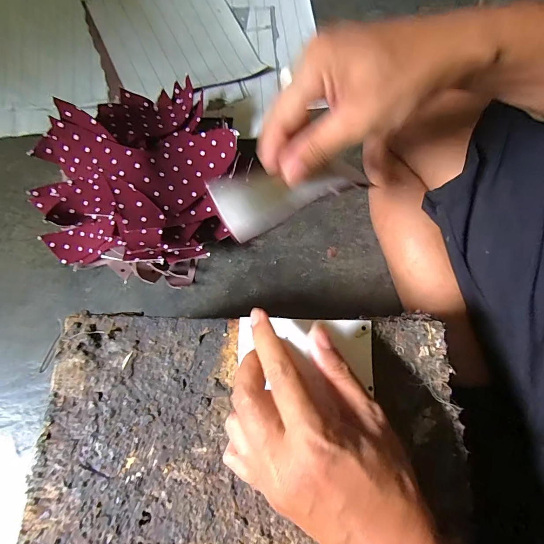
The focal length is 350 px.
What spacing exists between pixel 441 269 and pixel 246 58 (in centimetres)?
44.0

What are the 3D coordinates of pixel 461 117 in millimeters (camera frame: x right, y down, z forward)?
(179, -146, 327)

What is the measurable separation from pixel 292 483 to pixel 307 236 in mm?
333

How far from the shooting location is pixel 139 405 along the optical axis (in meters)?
0.255

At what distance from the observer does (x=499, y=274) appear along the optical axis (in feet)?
1.090

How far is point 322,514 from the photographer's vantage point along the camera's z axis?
18.8 cm

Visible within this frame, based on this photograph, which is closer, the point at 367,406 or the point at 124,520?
the point at 367,406

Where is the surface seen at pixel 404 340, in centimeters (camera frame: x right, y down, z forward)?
(10.2, 5.3, 26.5)

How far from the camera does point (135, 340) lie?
266 mm

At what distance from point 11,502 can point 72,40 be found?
25.83 inches

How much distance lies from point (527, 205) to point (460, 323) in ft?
0.421

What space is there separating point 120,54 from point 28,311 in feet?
1.343

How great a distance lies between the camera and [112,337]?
267 millimetres

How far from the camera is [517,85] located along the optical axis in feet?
0.766

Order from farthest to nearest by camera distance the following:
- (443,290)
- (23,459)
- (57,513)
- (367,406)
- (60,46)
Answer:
(60,46)
(23,459)
(443,290)
(57,513)
(367,406)

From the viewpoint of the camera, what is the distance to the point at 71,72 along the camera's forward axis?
21.22 inches

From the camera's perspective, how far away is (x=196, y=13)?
22.49 inches

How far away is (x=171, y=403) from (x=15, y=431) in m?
0.289

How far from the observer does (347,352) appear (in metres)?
0.263

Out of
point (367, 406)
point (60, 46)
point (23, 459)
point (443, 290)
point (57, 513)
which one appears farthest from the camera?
point (60, 46)

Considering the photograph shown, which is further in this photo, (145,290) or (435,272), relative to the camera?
(145,290)

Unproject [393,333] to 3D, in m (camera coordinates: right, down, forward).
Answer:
(0.094, 0.047, 0.267)

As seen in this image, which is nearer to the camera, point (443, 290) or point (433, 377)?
point (433, 377)
